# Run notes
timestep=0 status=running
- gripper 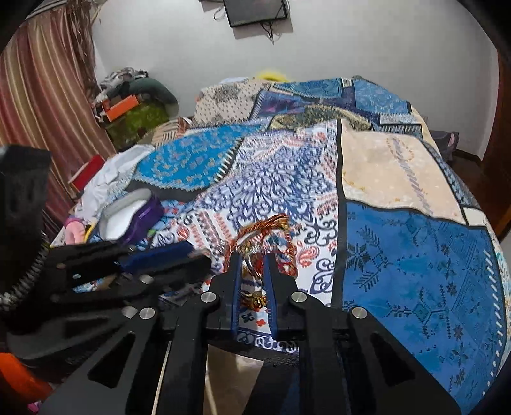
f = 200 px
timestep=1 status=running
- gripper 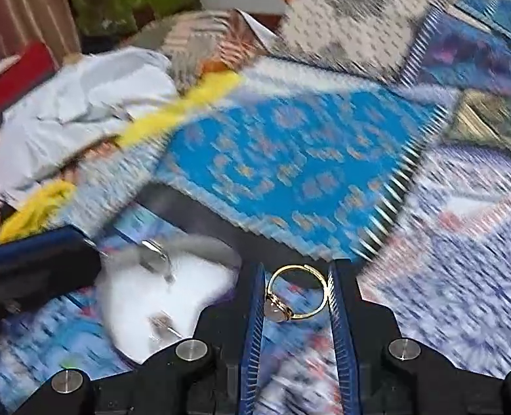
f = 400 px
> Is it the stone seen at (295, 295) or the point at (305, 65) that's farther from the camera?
point at (305, 65)
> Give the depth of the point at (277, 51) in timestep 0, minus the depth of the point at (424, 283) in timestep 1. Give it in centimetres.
81.5
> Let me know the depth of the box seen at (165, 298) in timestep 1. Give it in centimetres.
25.1
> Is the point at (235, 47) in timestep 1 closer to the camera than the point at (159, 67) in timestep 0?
yes
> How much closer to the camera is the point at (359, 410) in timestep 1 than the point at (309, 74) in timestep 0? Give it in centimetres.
103.5
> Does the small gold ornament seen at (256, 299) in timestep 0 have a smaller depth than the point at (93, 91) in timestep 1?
yes
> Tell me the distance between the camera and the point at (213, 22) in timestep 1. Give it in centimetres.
103.6
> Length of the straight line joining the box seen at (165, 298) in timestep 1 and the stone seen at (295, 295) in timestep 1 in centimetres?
8.4
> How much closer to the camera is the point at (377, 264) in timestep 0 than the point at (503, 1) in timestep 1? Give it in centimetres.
48.3
